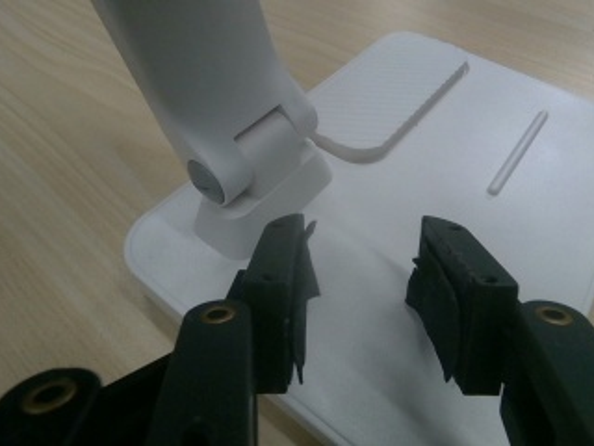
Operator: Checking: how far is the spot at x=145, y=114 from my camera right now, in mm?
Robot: 194 mm.
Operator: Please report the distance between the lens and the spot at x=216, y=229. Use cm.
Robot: 11.7 cm.
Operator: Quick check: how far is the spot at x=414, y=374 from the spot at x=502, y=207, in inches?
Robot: 2.6 in.
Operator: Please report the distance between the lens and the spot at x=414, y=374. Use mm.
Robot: 98 mm.
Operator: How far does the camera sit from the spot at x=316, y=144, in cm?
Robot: 14.7 cm.
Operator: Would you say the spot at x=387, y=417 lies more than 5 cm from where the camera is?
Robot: Yes.
